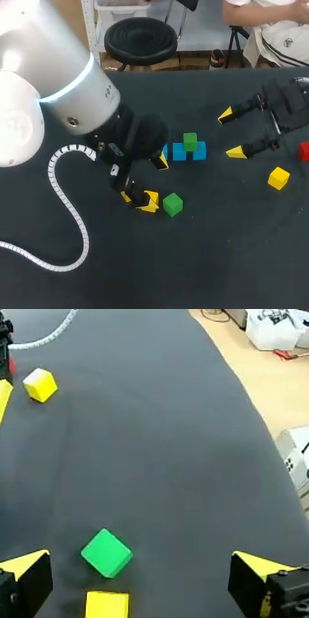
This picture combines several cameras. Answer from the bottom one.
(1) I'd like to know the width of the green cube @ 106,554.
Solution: 3.6cm.
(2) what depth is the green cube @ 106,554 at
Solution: 19.0cm.
